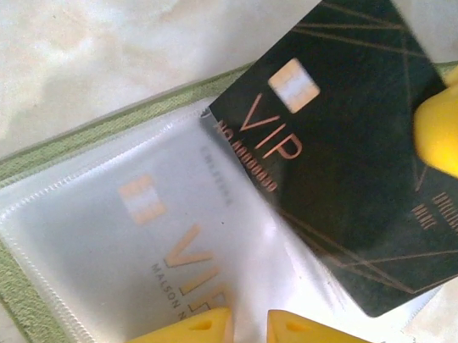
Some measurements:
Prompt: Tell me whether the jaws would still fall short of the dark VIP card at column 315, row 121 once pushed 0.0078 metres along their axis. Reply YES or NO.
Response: YES

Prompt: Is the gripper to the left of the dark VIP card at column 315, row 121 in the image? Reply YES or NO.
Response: YES

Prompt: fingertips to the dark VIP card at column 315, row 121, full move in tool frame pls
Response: 0.017 metres right, 0.053 metres up, 0.018 metres forward

